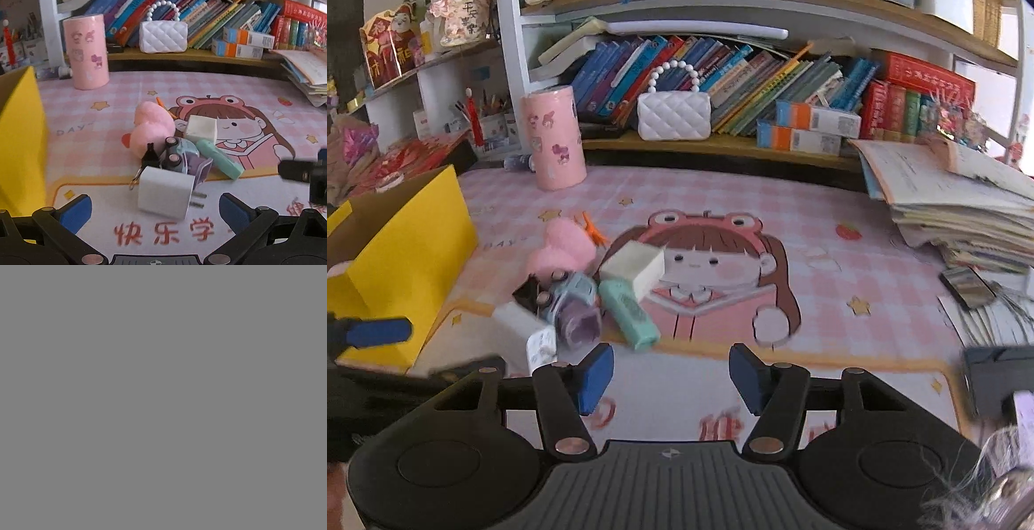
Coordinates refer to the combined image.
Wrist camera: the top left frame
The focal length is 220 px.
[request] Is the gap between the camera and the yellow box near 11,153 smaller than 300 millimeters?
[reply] yes
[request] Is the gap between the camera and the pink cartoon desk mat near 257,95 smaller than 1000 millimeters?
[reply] yes
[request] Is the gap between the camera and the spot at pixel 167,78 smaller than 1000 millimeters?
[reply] yes
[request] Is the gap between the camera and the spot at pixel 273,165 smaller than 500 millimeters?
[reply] yes
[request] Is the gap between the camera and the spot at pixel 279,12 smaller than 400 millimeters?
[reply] no
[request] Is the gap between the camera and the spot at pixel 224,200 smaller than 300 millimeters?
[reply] yes
